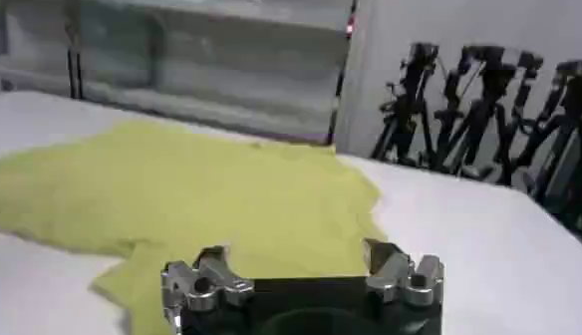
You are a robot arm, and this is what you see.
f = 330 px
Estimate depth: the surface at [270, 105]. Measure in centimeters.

Somewhere near 154.5 centimeters.

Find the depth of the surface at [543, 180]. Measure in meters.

It's about 1.094 meters away.

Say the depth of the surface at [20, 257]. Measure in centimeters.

Estimated at 28.1 centimeters.

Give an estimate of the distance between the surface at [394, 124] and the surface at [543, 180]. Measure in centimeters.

52.8 centimeters

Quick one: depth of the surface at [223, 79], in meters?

1.576 meters, roughly.

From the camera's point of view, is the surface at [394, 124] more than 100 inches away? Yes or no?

No.

